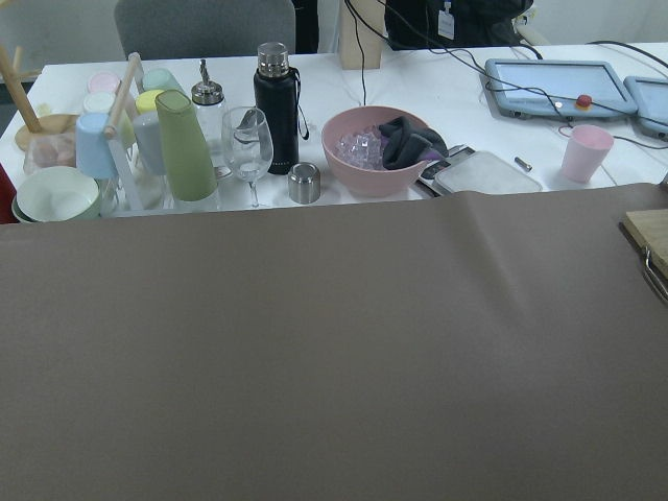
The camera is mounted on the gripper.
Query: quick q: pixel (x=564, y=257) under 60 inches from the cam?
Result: Yes
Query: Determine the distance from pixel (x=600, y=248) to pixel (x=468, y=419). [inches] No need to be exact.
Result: 13 inches
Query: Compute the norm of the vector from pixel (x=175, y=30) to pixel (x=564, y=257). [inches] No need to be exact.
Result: 42 inches
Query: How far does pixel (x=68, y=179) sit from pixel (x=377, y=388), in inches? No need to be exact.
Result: 24 inches
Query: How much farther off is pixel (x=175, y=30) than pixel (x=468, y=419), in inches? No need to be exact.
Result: 29 inches
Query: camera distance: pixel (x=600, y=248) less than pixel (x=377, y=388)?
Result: No
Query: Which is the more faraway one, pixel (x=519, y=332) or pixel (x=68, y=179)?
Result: Pixel (x=68, y=179)
